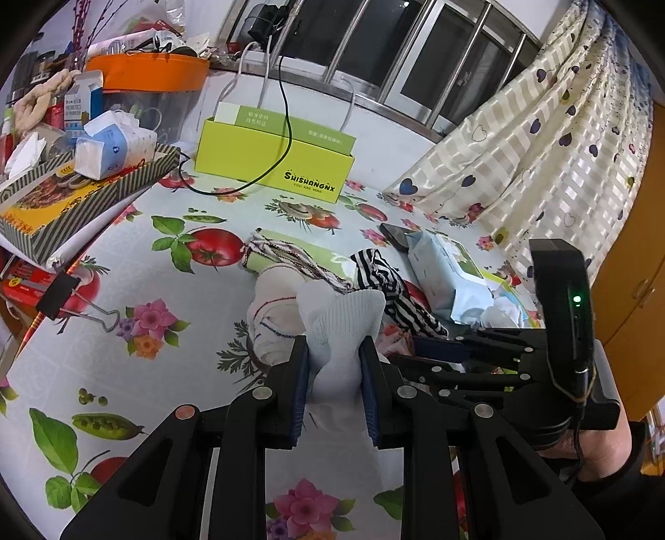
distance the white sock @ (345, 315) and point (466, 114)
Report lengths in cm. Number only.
79.2
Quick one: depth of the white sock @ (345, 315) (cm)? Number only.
10.8
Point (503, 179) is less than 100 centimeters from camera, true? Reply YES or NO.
YES
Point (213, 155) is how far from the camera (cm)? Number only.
36.4
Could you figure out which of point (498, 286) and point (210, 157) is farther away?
point (498, 286)
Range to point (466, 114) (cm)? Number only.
56.6
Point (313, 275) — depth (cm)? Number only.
23.6
